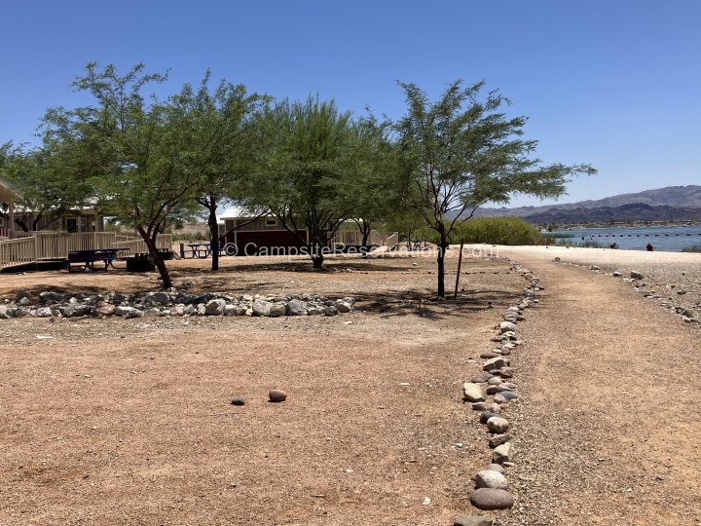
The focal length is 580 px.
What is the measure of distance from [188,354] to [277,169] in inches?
519

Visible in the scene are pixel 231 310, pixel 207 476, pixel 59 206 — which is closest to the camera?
pixel 207 476

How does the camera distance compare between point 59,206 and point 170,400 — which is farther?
point 59,206

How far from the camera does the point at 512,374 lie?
21.5 ft

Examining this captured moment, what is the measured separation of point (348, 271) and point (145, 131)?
34.9ft

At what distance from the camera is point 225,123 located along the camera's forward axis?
1596 centimetres

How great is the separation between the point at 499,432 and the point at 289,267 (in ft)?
66.7

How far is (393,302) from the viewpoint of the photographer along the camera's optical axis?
44.1 ft

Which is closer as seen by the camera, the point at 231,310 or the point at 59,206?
the point at 231,310

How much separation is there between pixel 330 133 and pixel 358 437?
21320 millimetres

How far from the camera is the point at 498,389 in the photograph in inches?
231

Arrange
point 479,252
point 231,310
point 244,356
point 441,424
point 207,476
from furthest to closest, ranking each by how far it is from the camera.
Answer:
point 479,252, point 231,310, point 244,356, point 441,424, point 207,476

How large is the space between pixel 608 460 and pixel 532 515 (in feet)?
3.59

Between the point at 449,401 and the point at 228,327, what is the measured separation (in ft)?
16.9

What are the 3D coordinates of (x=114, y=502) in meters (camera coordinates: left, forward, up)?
(1.44, 3.57, -1.45)

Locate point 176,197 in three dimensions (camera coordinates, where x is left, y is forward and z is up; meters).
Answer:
(4.35, 14.59, 1.65)

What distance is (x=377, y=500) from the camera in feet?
12.0

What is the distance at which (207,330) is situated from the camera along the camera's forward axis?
9555 millimetres

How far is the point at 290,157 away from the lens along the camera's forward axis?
21801 millimetres

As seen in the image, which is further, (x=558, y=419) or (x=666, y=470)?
(x=558, y=419)

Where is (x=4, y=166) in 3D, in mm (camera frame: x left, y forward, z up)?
(19116, 32232, 5355)

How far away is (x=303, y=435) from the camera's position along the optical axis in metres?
4.72

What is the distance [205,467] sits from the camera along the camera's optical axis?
4074mm
